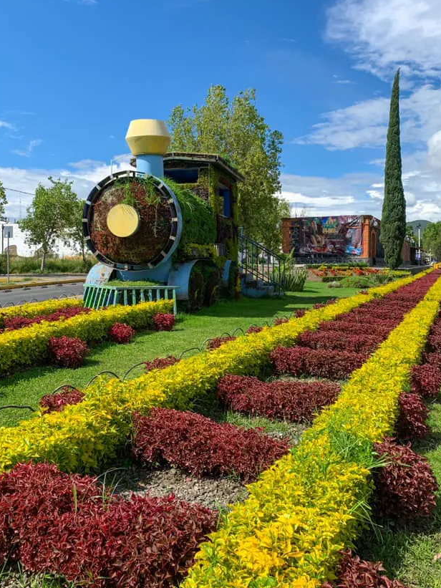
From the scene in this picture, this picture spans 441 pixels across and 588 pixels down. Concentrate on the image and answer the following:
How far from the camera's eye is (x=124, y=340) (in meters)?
10.0

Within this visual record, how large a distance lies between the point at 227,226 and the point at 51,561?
1573 cm

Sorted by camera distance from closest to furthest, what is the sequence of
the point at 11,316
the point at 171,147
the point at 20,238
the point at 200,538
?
the point at 200,538 < the point at 11,316 < the point at 171,147 < the point at 20,238

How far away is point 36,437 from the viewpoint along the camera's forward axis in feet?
13.0

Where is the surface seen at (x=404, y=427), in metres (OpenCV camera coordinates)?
(1.84, 1.33, 5.06)

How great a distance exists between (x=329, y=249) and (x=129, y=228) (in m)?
43.5

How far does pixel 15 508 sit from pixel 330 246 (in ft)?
173

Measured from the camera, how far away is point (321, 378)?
754cm

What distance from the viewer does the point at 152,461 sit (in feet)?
14.6

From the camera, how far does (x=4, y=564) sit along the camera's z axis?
305 centimetres

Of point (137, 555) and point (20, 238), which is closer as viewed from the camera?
point (137, 555)

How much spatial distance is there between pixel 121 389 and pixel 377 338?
5414mm

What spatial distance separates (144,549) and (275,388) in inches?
135

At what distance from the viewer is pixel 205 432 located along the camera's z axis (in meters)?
4.43

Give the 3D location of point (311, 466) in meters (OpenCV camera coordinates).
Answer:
(0.60, 1.14, 3.34)

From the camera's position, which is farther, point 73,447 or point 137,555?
point 73,447

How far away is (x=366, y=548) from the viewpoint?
132 inches

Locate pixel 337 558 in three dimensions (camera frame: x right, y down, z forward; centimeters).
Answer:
(59, 133, 257)

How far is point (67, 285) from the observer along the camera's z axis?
28351 millimetres

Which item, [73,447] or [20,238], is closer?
[73,447]

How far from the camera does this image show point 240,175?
1890 cm

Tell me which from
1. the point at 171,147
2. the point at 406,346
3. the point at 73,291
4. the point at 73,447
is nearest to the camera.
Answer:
the point at 73,447

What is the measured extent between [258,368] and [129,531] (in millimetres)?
4597
